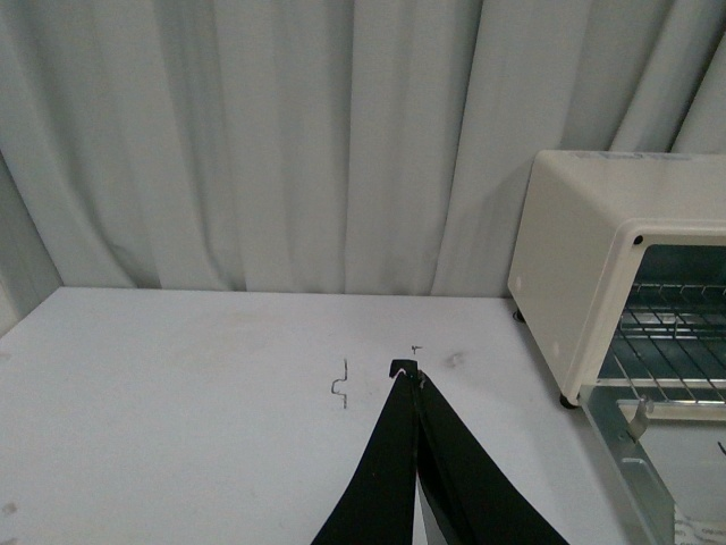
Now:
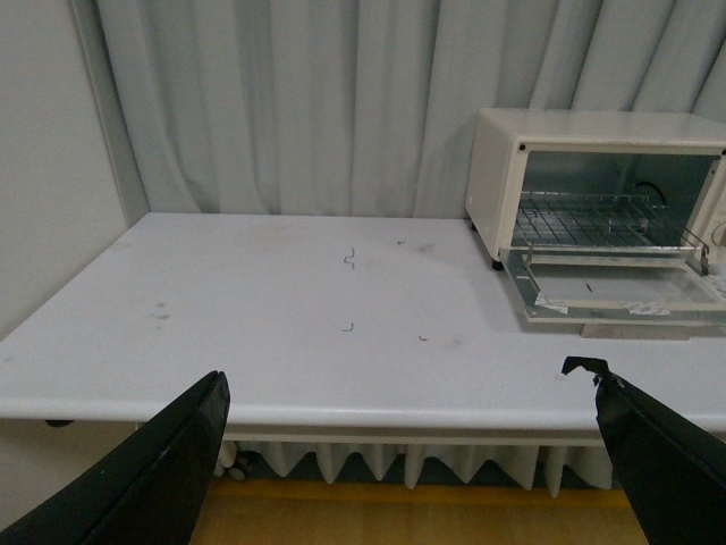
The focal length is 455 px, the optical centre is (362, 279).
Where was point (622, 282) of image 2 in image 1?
hidden
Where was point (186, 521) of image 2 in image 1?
on the gripper
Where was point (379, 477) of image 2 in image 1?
hidden
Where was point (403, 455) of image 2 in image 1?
hidden
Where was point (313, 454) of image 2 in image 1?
hidden
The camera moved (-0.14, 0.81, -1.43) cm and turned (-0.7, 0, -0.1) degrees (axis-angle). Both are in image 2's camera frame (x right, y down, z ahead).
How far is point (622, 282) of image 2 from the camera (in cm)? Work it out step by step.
Same point in image 1: hidden, so can't triangulate
Depth ≈ 61.5 cm
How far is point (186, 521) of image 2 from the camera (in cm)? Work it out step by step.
Same point in image 1: it moves with the camera, so can't triangulate
Depth ≈ 8.4 cm
